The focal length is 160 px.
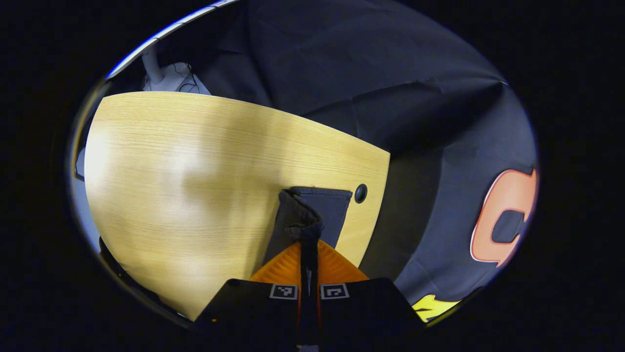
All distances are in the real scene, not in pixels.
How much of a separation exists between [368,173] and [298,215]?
0.928 ft

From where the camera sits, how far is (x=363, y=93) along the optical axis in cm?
44.4

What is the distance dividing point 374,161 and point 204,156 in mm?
402

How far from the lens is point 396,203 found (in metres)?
0.444

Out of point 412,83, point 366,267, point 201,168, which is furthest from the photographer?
point 366,267

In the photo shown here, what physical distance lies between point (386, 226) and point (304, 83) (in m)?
0.660

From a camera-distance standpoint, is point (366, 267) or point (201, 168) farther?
point (366, 267)

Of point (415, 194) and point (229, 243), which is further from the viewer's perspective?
point (415, 194)

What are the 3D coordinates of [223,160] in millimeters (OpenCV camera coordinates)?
(-128, -30, 200)

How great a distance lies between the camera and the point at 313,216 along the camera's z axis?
6.59 inches

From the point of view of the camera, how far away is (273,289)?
6.3 centimetres

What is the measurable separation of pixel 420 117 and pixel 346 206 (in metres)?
0.388

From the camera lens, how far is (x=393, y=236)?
1.400 feet

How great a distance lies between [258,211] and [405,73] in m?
0.550

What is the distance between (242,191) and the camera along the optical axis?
22.4 centimetres

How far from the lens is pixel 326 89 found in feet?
1.606

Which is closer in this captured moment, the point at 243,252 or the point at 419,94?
the point at 243,252

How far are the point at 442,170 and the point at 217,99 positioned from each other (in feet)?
1.719

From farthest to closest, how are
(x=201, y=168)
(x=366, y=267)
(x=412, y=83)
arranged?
(x=366, y=267) > (x=412, y=83) > (x=201, y=168)

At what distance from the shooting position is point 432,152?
1.134 ft

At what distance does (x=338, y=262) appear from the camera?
0.102 meters

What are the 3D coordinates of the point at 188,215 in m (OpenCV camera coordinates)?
(-0.184, 0.062, 0.175)

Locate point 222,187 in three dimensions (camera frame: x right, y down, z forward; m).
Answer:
(-0.132, 0.015, 0.205)
